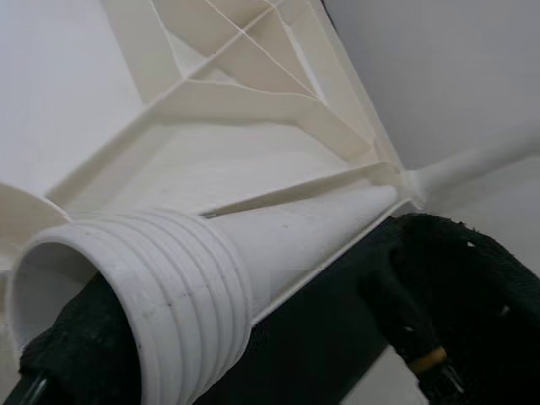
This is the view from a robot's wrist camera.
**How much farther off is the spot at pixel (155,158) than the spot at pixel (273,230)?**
The front-to-back separation from the spot at pixel (273,230) back to the spot at pixel (155,158) is 2.5 cm.

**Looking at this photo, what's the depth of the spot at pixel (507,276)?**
From the viewpoint of this photo, the spot at pixel (507,276) is 6.5 cm away.

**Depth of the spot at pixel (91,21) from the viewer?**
In this image, the depth of the spot at pixel (91,21) is roughly 15.1 cm.

